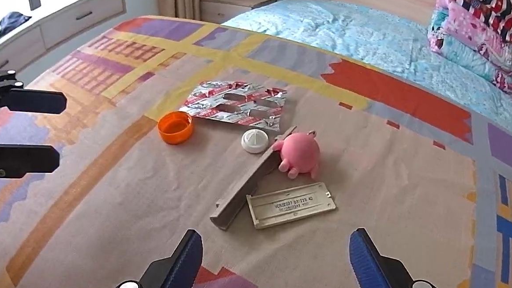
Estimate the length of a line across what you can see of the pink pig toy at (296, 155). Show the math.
Real size ~ 3.0 cm
Opposite edges: (294, 132), (298, 174)
Size in pixels = sqrt((298 - 294)**2 + (174 - 132)**2) = 42 px
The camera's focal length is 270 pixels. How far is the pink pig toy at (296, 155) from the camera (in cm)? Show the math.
Depth = focal length * real size / size in pixels = 270 * 3.0 / 42 = 19.3 cm
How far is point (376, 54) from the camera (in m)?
0.979
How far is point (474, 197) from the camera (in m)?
0.193
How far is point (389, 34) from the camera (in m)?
1.202
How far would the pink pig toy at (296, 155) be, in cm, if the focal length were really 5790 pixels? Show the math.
Depth = focal length * real size / size in pixels = 5790 * 3.0 / 42 = 413.6 cm
